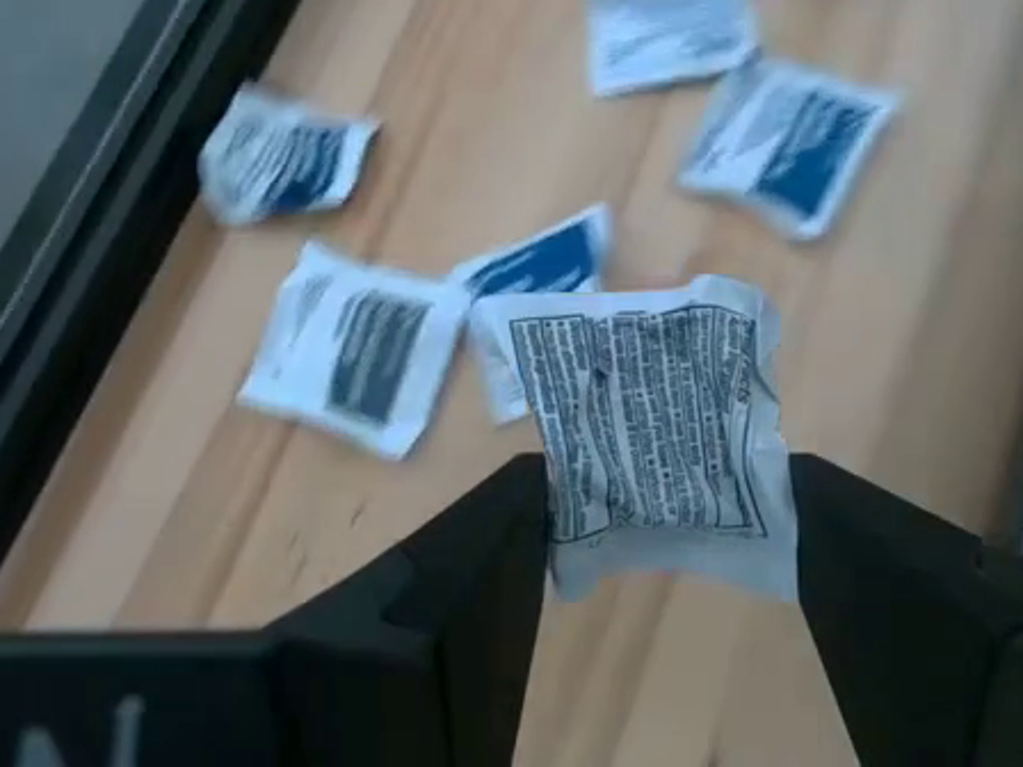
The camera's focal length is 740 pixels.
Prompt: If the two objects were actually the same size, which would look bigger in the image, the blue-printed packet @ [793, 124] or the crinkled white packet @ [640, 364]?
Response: The crinkled white packet

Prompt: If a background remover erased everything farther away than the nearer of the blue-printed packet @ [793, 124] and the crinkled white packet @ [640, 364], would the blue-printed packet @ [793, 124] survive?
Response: No

